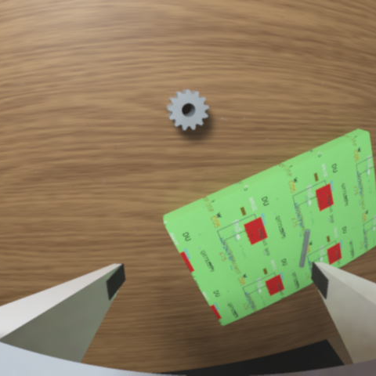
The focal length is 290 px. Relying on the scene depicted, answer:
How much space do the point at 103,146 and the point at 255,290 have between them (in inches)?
8.15

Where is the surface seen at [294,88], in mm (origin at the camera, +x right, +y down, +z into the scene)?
(93, -90, 235)

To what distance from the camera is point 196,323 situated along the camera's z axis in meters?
0.314

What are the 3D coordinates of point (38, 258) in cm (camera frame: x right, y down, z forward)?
(-15.1, 6.9, 25.8)

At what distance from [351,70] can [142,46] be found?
7.75 inches

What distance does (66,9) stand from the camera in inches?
7.42

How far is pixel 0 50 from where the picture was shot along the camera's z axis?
19.0cm

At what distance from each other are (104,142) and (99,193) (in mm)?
46

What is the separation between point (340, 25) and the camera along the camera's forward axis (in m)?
0.217

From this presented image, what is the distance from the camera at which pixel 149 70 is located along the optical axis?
8.50 inches

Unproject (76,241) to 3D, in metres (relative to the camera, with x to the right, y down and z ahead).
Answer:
(-0.106, 0.050, 0.258)

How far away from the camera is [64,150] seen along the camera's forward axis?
0.749ft

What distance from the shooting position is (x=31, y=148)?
8.79 inches

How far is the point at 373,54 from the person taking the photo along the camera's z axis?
0.755 feet

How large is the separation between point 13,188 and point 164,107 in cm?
15.5

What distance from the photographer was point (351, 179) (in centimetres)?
25.6
